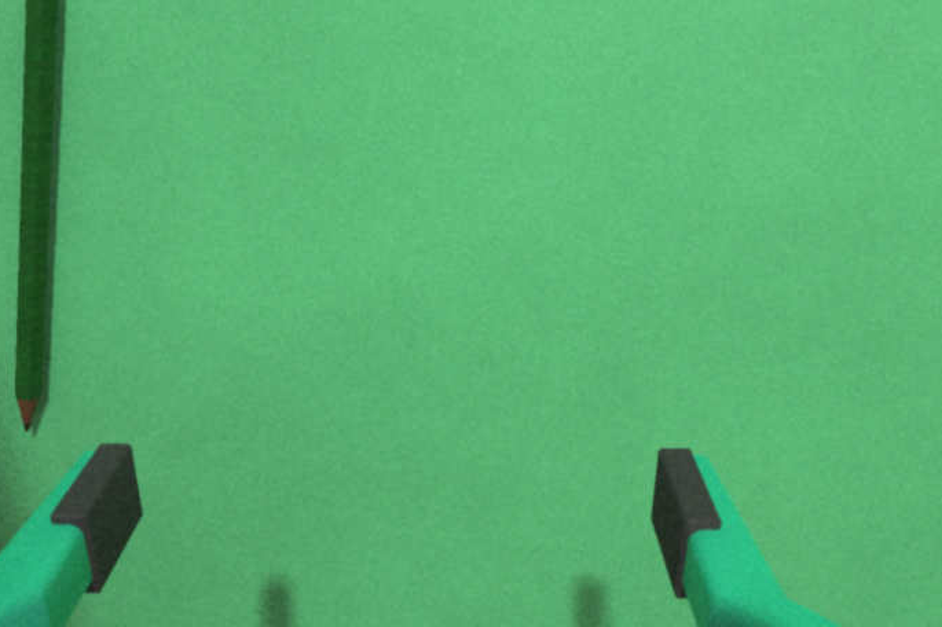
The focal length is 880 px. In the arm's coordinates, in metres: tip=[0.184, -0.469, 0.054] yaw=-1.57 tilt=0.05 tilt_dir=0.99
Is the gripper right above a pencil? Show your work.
Pencil: at (35, 183)
Going straight down, the gripper lands at: (439, 264)
Offset right in the image ≈ -0.100 m
Offset up in the image ≈ 0.021 m
Image right, in the arm's axes = (cos(yaw), sin(yaw)) = (cos(-1.57), sin(-1.57)) = (0.001, -1.000)
Image up, in the arm's axes = (-sin(yaw), cos(yaw)) = (1.000, 0.001)
Move = offset right × image right + offset up × image up = -0.100 × (0.001, -1.000) + 0.021 × (1.000, 0.001) = (0.021, 0.100) m
Goal = tip + move = (0.184, -0.469) + (0.021, 0.100) = (0.205, -0.369) m
Distance to move = √(0.021² + 0.100²) = 0.102 m
Lined up (within 0.02 m)? 0.102 ≥ 0.02, so no
